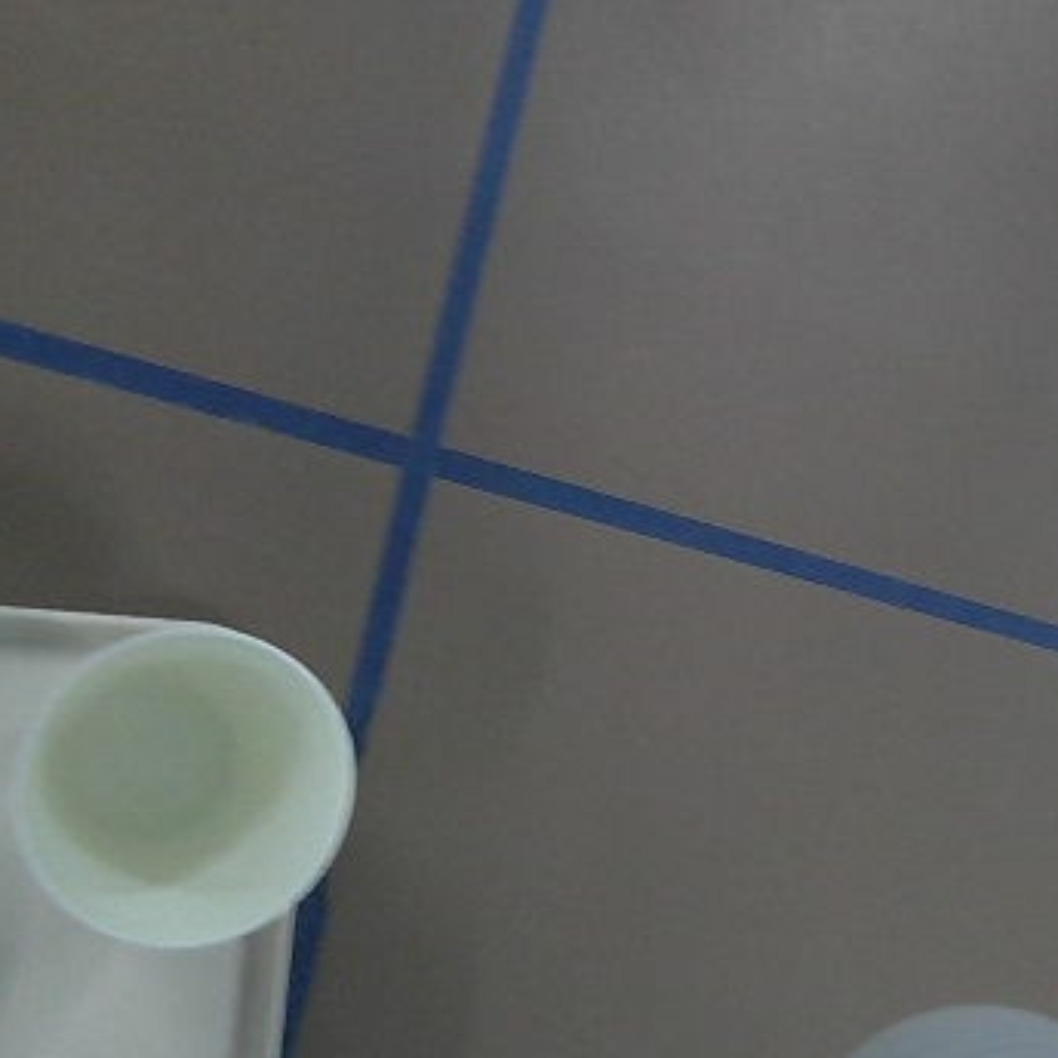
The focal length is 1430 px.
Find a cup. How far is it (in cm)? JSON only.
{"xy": [189, 767], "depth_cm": 40.9}
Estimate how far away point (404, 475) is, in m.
0.444
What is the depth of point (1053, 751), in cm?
57.0
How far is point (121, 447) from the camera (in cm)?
40.6
